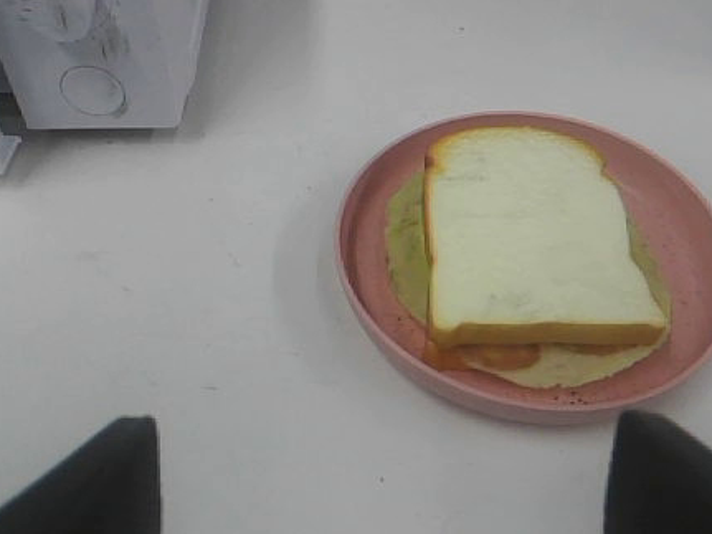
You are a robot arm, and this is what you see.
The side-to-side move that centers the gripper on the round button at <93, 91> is 0.16 m to the left.
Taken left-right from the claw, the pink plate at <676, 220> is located 0.17 m to the right.
